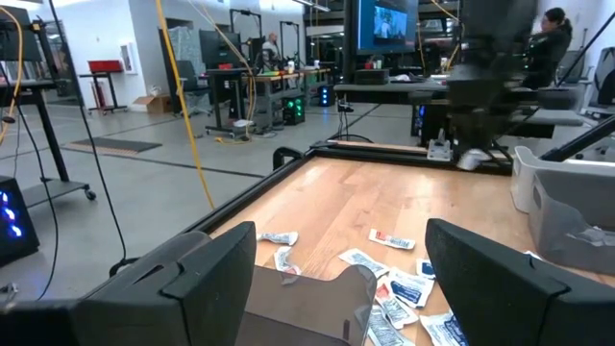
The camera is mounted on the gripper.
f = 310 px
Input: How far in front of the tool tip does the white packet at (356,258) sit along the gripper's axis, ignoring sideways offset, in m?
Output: 0.241
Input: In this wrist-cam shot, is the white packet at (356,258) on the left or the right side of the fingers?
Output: right
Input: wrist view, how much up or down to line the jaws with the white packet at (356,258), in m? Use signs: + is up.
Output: -0.178
